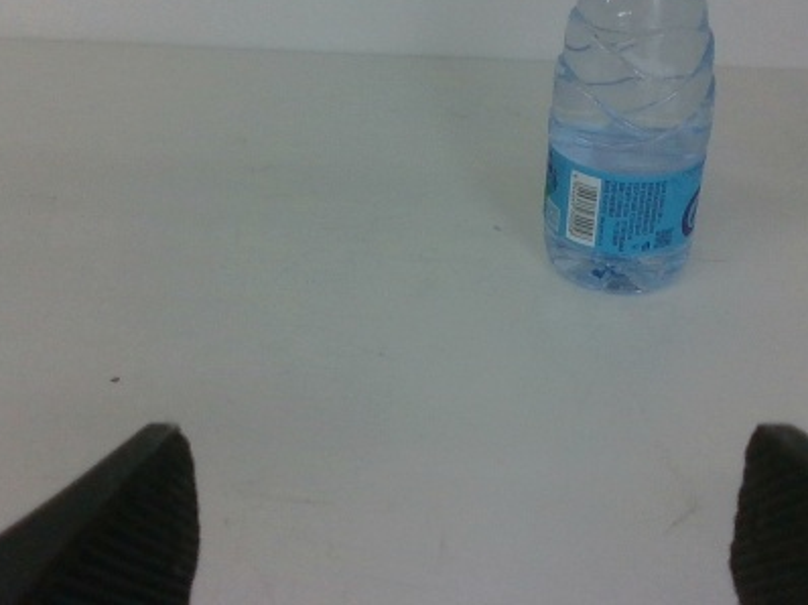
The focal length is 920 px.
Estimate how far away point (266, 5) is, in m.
0.636
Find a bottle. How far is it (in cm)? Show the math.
Pixel: (632, 80)
Edges: (557, 72), (712, 93)
Apparent size = sqrt((712 - 557)^2 + (93 - 72)^2) = 156 px
True size: about 5.8 cm
Distance from the camera = focal length * true size / apparent size = 920 * 5.8 / 156 = 34.2 cm
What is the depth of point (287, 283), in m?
0.405
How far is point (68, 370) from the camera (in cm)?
35.9
